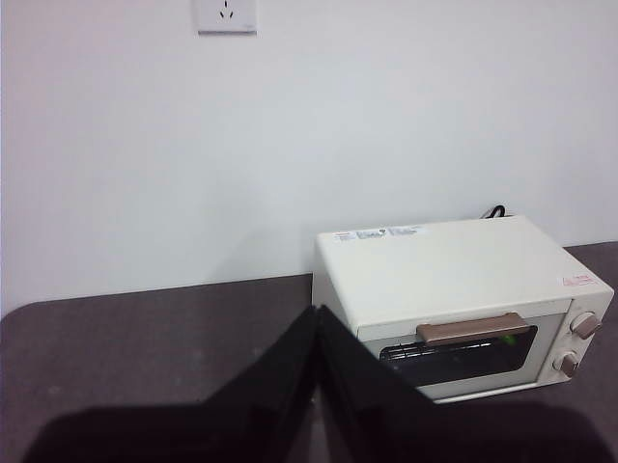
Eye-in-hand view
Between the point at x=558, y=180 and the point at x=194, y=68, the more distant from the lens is the point at x=558, y=180.
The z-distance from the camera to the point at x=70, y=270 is 82cm.
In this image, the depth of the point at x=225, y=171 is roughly 78cm.
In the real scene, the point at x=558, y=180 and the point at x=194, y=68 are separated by 77cm, point to point.
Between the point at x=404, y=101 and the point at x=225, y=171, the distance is 34cm.
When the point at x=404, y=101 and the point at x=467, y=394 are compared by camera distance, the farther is the point at x=404, y=101.
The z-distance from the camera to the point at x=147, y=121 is 72cm.
